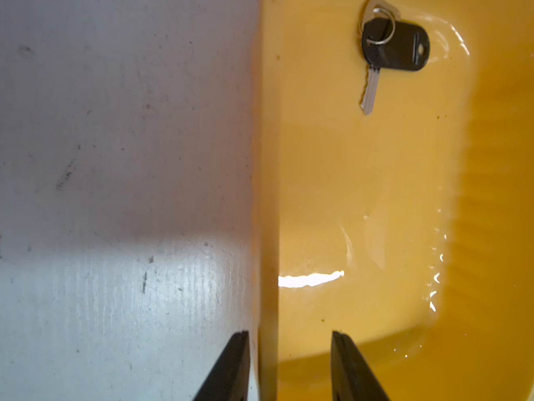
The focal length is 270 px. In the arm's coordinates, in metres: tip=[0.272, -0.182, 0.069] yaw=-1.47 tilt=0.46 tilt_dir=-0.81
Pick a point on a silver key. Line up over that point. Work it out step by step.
Silver key: pixel (368, 97)
Where the gripper would land: (250, 275)
Gap right in the picture ≈ 0.066 m
Gap up in the picture ≈ 0.089 m
Picture right, in the arm's axes = (cos(yaw), sin(yaw)) = (cos(-1.47), sin(-1.47)) = (0.101, -0.995)
Picture up, in the arm's axes = (-sin(yaw), cos(yaw)) = (0.995, 0.101)
Move = gap right × picture right + gap up × picture up = 0.066 × (0.101, -0.995) + 0.089 × (0.995, 0.101) = (0.095, -0.057) m
New position = tip + move = (0.272, -0.182) + (0.095, -0.057) = (0.367, -0.239) m
Distance to move = √(0.095² + (-0.057)²) = 0.111 m
Lined up before moving (within 0.02 m)? 0.111 ≥ 0.02, so no
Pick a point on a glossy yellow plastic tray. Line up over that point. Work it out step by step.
Glossy yellow plastic tray: pixel (420, 208)
Where the gripper would land: (250, 275)
Gap right in the picture ≈ 0.110 m
Gap up in the picture ≈ 0.027 m
Picture right, in the arm's axes = (cos(yaw), sin(yaw)) = (cos(-1.47), sin(-1.47)) = (0.101, -0.995)
Picture up, in the arm's axes = (-sin(yaw), cos(yaw)) = (0.995, 0.101)
Move = gap right × picture right + gap up × picture up = 0.110 × (0.101, -0.995) + 0.027 × (0.995, 0.101) = (0.038, -0.107) m
New position = tip + move = (0.272, -0.182) + (0.038, -0.107) = (0.310, -0.289) m
Distance to move = √(0.038² + (-0.107)²) = 0.114 m
Lined up before moving (within 0.02 m)? 0.114 ≥ 0.02, so no
